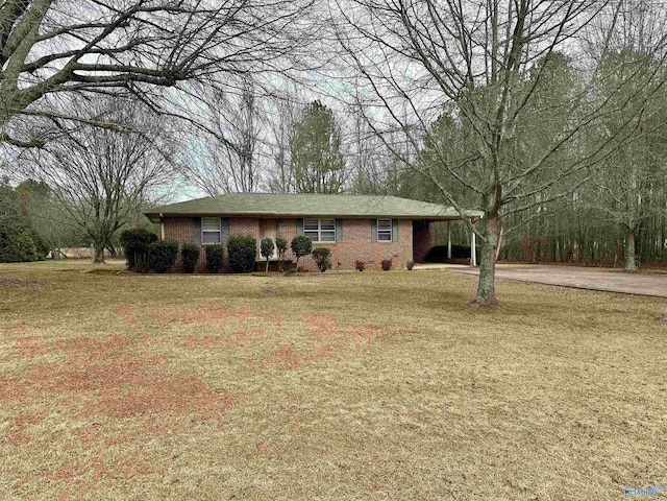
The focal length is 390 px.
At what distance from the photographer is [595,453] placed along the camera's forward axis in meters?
2.31

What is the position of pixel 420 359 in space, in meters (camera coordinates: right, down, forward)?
(0.94, 1.18, 4.17)

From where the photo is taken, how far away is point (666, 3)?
559 cm

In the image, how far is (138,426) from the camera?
2598 mm

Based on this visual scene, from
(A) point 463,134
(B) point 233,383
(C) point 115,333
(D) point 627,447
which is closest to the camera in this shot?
(D) point 627,447

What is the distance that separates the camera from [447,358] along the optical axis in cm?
423

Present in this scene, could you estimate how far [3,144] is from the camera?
7.75m

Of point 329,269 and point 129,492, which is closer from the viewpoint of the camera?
point 129,492

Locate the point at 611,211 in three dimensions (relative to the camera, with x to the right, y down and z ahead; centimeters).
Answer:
(1111, -156, 1546)

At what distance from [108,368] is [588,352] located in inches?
206

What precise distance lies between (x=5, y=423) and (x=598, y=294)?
1117cm

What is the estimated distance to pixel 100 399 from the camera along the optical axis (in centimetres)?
303

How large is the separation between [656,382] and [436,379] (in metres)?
2.01

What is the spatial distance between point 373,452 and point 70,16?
8554mm

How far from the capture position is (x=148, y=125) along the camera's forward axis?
8.89 m

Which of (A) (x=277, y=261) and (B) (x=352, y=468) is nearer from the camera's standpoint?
(B) (x=352, y=468)

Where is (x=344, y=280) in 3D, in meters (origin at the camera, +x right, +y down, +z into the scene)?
(0.37, 1.00, 13.02)

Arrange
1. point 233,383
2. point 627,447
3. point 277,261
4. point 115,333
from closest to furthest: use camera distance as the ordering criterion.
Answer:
1. point 627,447
2. point 233,383
3. point 115,333
4. point 277,261

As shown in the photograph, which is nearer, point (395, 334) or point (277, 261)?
point (395, 334)

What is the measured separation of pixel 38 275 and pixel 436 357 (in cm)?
1508

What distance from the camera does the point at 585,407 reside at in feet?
9.75

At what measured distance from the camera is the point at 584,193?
16.5 m

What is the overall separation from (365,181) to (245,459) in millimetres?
25150
